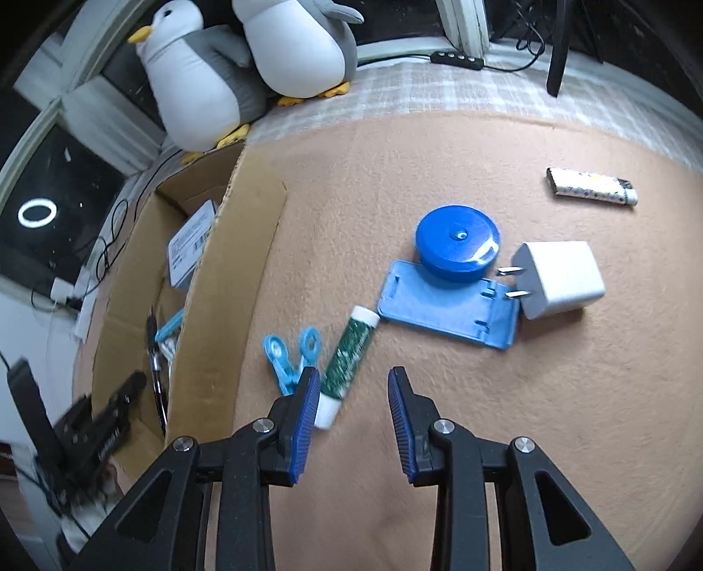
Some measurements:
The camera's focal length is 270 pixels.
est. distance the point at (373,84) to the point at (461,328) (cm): 30.3
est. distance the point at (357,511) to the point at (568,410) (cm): 13.1
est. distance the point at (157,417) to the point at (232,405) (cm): 11.5
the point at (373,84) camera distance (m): 0.247
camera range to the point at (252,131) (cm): 29.8
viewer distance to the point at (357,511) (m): 0.124
